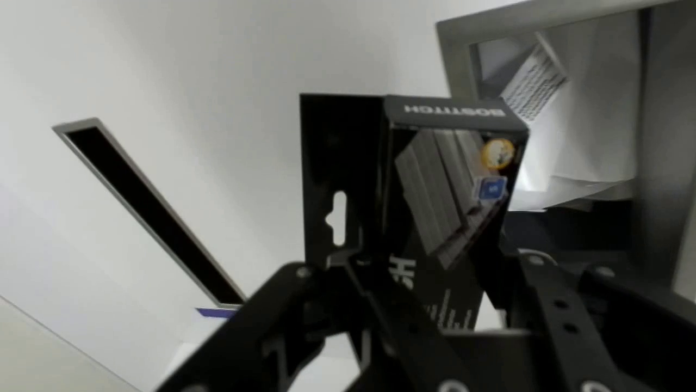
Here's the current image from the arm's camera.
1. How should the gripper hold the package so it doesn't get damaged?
Grip gently, without crushing it.
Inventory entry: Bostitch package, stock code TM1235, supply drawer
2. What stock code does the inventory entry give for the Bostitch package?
The stock code is TM1235.
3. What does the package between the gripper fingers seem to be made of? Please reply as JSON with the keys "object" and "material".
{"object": "package", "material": "cardboard"}
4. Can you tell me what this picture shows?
A black gripper is holding a dark Bostitch package with a hanging tab above a white surface, with an open grey container holding papers at the upper right.
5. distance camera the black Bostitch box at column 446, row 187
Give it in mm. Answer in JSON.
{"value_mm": 128}
